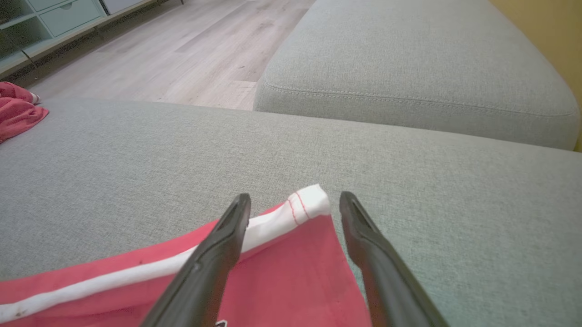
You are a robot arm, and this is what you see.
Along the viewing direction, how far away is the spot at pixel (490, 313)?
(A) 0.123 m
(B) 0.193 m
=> A
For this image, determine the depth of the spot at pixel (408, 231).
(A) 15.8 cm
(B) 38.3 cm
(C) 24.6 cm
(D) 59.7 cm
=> A
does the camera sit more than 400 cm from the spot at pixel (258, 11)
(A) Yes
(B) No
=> B
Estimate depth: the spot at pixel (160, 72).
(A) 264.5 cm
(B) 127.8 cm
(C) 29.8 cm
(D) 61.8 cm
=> B
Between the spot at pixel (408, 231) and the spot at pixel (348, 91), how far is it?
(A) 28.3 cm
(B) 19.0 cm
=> A
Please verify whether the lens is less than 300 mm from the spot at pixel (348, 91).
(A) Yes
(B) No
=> B
